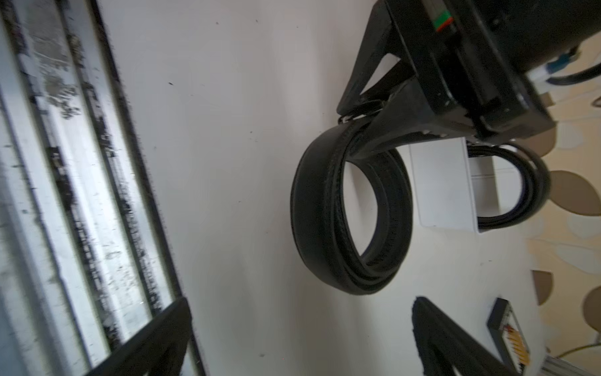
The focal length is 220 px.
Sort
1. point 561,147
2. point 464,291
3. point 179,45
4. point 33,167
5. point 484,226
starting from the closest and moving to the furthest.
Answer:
point 33,167 < point 179,45 < point 484,226 < point 464,291 < point 561,147

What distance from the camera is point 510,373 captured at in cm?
6.2

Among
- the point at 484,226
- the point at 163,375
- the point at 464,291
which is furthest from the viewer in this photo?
the point at 464,291

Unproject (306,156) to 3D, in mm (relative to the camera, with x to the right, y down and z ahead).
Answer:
(5, -21, 156)

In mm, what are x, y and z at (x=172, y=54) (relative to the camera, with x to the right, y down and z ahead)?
(-123, -120, 212)

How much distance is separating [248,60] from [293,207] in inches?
7.24

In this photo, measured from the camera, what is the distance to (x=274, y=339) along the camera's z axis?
0.24m

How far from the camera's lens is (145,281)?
18.9 cm

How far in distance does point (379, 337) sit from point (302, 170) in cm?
28.7

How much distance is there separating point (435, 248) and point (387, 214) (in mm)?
269

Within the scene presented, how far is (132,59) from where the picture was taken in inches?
7.71

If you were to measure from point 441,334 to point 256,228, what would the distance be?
0.624 ft

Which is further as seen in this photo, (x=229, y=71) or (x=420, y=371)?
(x=420, y=371)

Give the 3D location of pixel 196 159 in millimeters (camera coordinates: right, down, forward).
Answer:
(-101, -26, 217)

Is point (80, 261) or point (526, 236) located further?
point (526, 236)

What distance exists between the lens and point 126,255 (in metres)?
0.18

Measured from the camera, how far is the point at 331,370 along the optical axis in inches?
10.87

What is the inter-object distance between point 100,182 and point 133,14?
0.14m

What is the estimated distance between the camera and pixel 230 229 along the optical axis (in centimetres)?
22.8

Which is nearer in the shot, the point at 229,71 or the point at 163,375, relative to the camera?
the point at 163,375

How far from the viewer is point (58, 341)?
0.16 m

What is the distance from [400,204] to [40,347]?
0.29 metres

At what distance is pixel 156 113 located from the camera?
20.2cm
